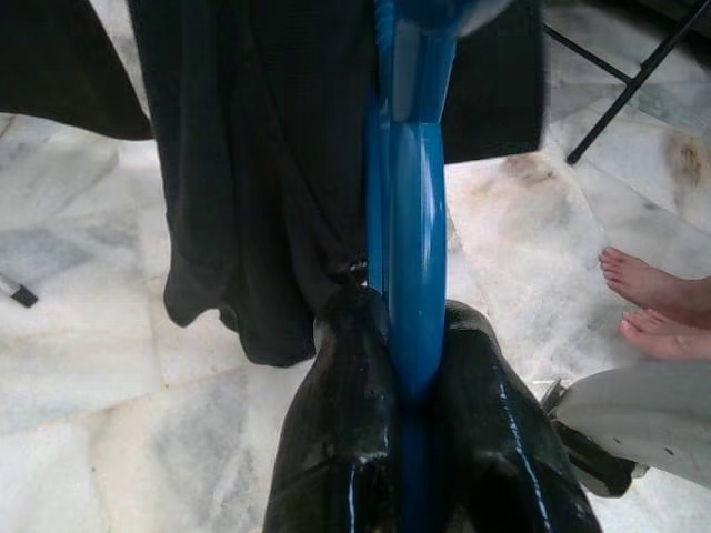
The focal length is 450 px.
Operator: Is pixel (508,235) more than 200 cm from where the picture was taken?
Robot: No
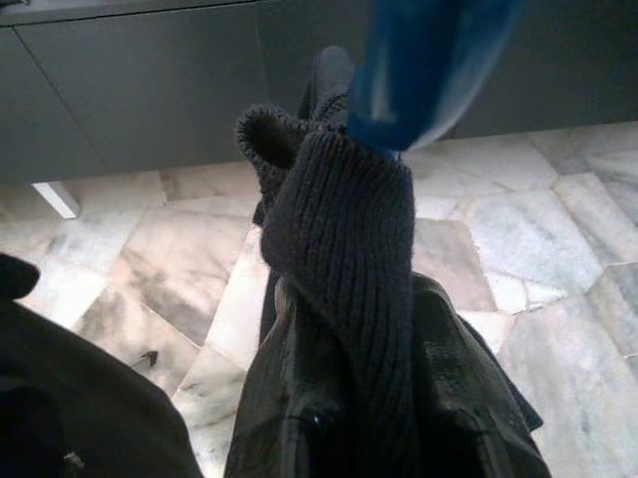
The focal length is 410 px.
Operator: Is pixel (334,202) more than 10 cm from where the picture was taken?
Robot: No
